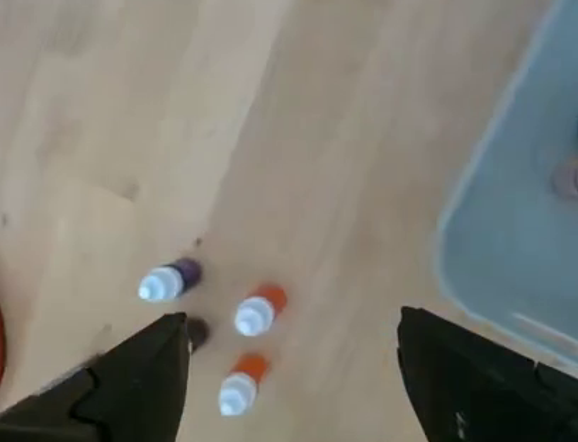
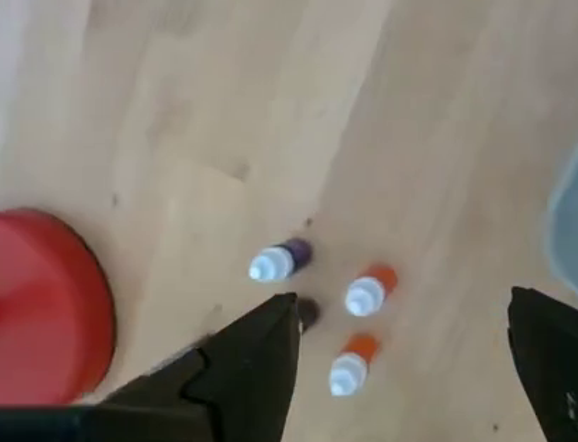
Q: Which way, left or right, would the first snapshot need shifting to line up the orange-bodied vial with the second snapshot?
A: right
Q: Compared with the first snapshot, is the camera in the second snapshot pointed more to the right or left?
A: left
